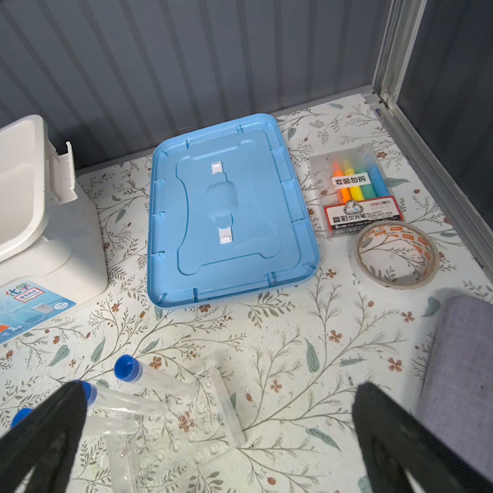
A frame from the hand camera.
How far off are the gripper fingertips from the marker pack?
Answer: Roughly 37.9cm.
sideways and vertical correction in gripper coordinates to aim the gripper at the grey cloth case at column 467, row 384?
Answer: Right 22.1cm and down 12.8cm.
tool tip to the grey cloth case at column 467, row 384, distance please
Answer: Roughly 27.4cm.
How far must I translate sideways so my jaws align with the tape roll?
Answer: Right 22.7cm.
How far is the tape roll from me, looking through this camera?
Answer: Roughly 35.1cm.
